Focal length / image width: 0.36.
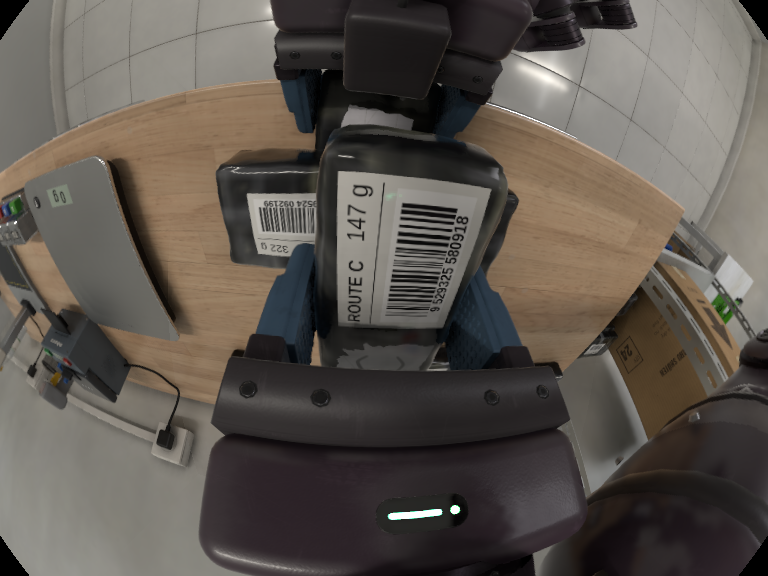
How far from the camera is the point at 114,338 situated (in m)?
0.361

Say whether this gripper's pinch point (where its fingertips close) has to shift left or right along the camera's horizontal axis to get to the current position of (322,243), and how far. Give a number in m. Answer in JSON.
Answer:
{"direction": "left", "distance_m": 0.020}

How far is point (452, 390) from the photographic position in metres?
0.065

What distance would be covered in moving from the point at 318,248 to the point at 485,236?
54 mm

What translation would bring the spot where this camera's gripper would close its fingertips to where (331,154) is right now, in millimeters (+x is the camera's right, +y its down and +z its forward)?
(-14, -32, -66)

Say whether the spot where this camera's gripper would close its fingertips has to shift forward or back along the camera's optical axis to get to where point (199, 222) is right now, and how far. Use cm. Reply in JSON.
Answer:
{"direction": "forward", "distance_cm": 9.1}

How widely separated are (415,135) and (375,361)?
0.311 feet

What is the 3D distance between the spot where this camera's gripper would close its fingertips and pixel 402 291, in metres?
0.038

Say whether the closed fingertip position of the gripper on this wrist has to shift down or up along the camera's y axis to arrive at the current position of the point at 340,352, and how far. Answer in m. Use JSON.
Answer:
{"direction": "down", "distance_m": 0.032}

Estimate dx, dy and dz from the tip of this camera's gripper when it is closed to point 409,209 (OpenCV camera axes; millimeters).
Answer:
(7, -19, -57)

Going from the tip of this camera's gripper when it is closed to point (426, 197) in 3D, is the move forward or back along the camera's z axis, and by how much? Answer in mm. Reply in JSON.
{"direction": "back", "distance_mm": 60}

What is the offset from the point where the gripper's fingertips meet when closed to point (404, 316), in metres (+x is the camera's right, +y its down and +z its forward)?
(0.007, 0.014, -0.028)

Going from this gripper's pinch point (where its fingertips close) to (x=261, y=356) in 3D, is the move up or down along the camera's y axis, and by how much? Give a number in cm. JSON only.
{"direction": "down", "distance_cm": 2.2}

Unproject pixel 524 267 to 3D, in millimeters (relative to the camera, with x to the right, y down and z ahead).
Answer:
(156, -23, 278)

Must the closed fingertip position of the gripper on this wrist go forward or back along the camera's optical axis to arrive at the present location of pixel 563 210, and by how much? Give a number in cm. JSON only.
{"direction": "forward", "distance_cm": 9.6}

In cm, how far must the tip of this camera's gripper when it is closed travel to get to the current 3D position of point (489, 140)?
15.1

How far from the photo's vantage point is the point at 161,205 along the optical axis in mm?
203

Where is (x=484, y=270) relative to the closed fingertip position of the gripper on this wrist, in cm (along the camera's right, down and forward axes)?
(6.7, -0.9, 4.5)

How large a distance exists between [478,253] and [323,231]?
0.165ft

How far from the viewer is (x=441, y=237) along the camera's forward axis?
0.262 ft
